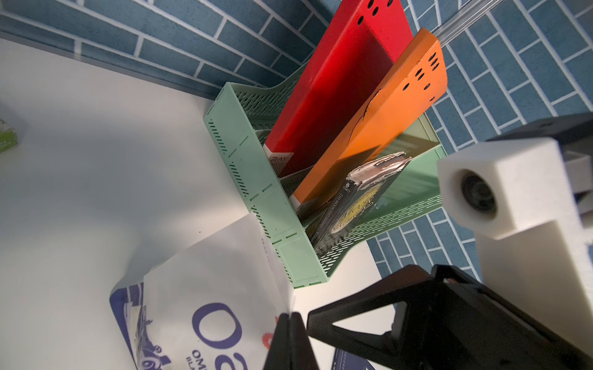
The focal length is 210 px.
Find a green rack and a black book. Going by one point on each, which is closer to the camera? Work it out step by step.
Green rack: at (250, 99), depth ~ 37.4 cm
Black book: at (371, 178), depth ~ 25.6 cm
Comparison: 25.6 < 37.4
Closer to the camera: black book
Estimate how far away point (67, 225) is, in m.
0.204
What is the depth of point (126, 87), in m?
0.300
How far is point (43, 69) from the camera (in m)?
0.241
